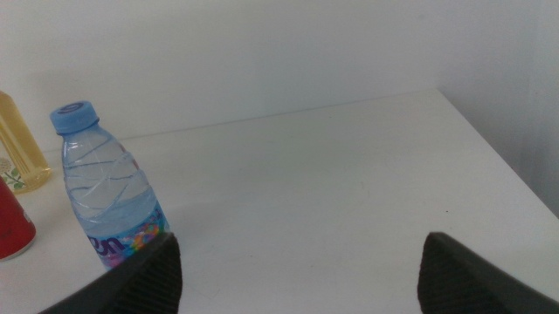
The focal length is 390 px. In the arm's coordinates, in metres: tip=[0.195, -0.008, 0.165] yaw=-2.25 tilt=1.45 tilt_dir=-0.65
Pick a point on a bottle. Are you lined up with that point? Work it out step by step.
Bottle: pixel (113, 200)
Spot straight below the gripper: below the image
Offset right in the image ~ -0.157 m
Offset up in the image ~ 0.179 m
Image right, in the arm's axes = (cos(yaw), sin(yaw)) = (cos(-2.25), sin(-2.25)) = (-0.628, -0.778)
Image up, in the arm's axes = (-sin(yaw), cos(yaw)) = (0.778, -0.628)
Move = offset right * image right + offset up * image up = -0.157 * (-0.628, -0.778) + 0.179 * (0.778, -0.628) = (0.238, 0.010) m
Goal = tip + move = (0.195, -0.008) + (0.238, 0.010) = (0.433, 0.002) m
Distance to move = sqrt(0.238**2 + 0.010**2) = 0.238 m
Lined up (within 0.02 m)? 0.238 >= 0.02, so no
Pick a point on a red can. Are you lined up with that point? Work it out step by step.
Red can: pixel (16, 225)
Spot straight below the gripper: below the image
Offset right in the image ~ -0.321 m
Offset up in the image ~ 0.255 m
Image right, in the arm's axes = (cos(yaw), sin(yaw)) = (cos(-2.25), sin(-2.25)) = (-0.628, -0.778)
Image up, in the arm's axes = (-sin(yaw), cos(yaw)) = (0.778, -0.628)
Move = offset right * image right + offset up * image up = -0.321 * (-0.628, -0.778) + 0.255 * (0.778, -0.628) = (0.400, 0.090) m
Goal = tip + move = (0.195, -0.008) + (0.400, 0.090) = (0.595, 0.082) m
Distance to move = sqrt(0.400**2 + 0.090**2) = 0.410 m
Lined up (within 0.02 m)? 0.410 >= 0.02, so no
